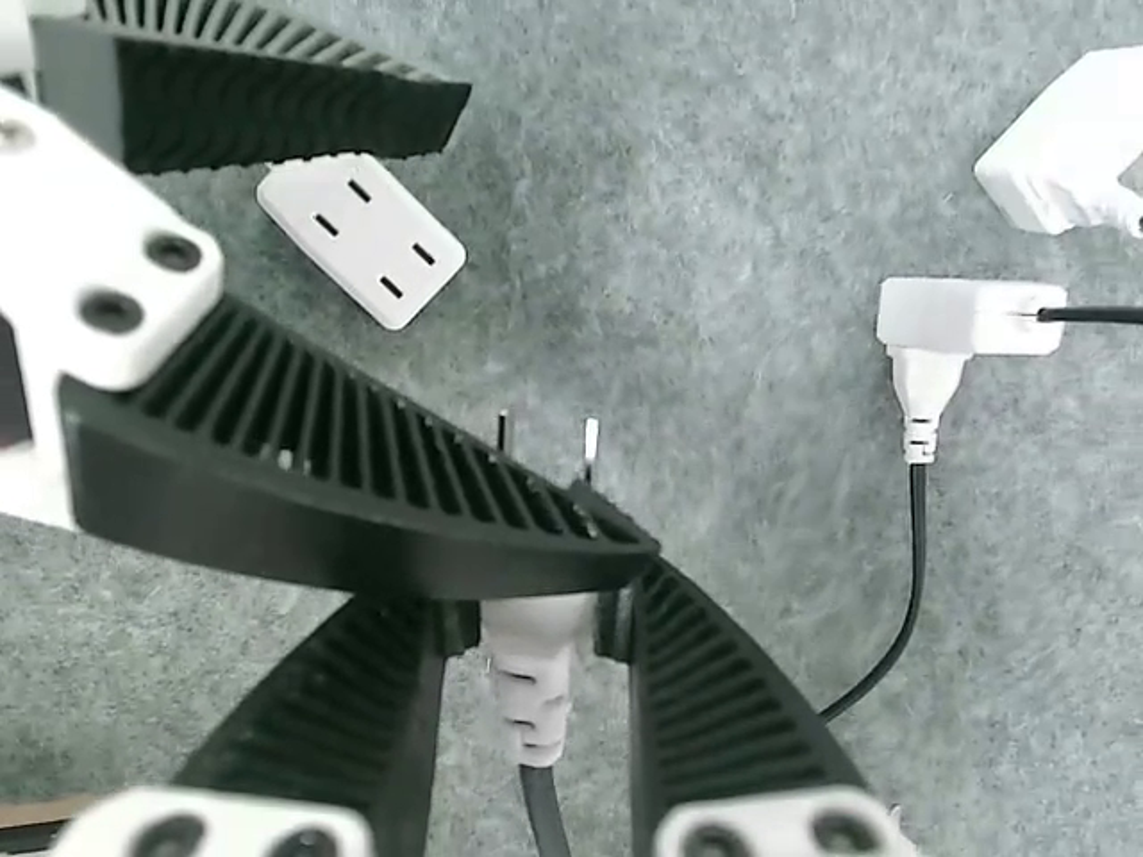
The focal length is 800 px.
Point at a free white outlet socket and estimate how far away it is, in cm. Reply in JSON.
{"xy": [359, 234], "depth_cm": 20.9}
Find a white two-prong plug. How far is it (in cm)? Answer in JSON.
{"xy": [538, 670], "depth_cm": 12.6}
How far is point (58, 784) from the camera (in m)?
0.24
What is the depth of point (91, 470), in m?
0.07
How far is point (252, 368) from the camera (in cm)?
8.5
